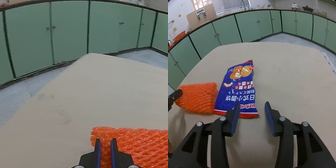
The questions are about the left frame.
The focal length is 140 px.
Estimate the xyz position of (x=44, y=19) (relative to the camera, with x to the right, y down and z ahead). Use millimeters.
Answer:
(-373, -602, 1129)

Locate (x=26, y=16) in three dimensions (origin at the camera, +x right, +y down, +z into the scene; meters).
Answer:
(-0.517, -0.606, 1.026)

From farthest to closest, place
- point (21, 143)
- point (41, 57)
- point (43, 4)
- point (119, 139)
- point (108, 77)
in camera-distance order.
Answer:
point (41, 57) → point (43, 4) → point (108, 77) → point (21, 143) → point (119, 139)

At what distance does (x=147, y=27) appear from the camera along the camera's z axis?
6.135 ft

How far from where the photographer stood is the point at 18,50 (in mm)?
1133

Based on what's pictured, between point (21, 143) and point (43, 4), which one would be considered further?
point (43, 4)

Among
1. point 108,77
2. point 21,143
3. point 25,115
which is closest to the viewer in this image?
point 21,143

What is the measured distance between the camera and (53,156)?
14.2 cm

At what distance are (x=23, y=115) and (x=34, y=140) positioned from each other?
5.6 centimetres

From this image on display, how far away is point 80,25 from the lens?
53.10 inches

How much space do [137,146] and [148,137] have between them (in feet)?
0.06

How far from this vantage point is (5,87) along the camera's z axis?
1.22 m

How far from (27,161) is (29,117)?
7.6 cm

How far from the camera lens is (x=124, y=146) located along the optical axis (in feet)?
0.39

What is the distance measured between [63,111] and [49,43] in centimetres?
119.7

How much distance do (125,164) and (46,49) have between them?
133.7 cm

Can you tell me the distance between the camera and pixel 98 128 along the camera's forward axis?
137 mm

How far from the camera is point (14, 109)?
3.156ft

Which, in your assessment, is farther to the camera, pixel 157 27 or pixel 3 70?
pixel 157 27

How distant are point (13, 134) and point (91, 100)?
13.6 centimetres

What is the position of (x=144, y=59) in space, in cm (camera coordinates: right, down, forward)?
(80.2, -35.7, 171.3)

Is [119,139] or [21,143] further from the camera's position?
[21,143]

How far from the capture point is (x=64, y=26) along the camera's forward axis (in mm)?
1265
